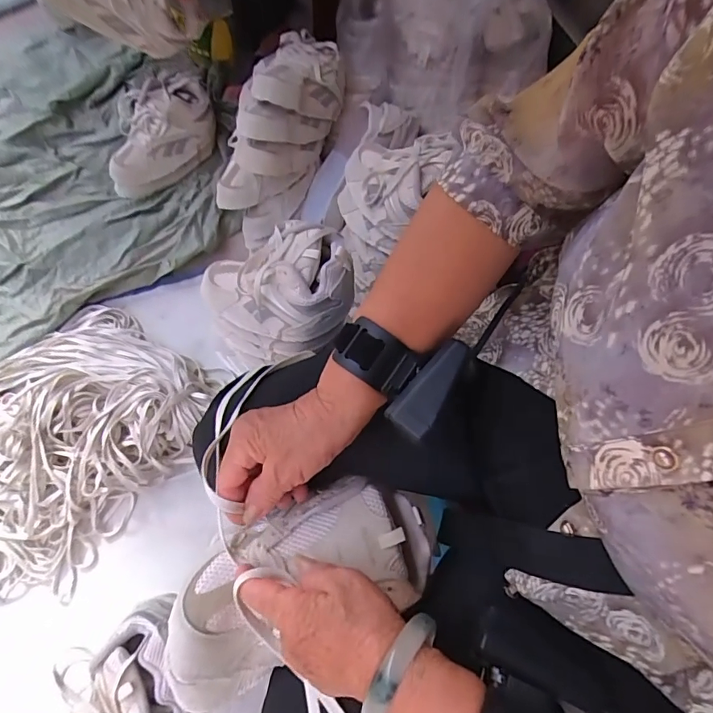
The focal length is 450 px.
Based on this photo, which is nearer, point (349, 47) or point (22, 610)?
point (22, 610)

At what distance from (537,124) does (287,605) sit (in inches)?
12.35

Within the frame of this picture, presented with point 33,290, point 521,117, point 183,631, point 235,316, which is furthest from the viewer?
point 33,290

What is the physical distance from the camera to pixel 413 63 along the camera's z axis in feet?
2.709

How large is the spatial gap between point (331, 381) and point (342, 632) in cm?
15.0

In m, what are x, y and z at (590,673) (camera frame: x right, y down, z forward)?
(0.137, 0.186, 0.261)

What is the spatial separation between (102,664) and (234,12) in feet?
3.434

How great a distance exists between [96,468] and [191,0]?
0.795 meters

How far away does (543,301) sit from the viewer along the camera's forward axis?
0.336m

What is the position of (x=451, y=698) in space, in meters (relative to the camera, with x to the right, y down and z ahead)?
(0.048, 0.172, 0.225)

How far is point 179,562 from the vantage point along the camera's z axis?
74.4cm

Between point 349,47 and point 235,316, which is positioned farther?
point 349,47

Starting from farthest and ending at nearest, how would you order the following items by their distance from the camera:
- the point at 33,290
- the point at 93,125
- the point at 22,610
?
the point at 93,125 > the point at 33,290 > the point at 22,610

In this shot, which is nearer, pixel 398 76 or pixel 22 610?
pixel 22 610

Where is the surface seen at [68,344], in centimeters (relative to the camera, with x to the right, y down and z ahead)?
(-48.7, -2.0, 77.1)

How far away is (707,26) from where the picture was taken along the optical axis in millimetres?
153

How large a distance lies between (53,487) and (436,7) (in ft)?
3.358

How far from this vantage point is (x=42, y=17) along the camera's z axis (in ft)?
3.374

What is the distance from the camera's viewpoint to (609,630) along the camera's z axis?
0.271m

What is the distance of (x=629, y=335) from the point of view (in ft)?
0.576

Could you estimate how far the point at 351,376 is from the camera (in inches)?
11.63

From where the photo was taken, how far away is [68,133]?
98.2 centimetres
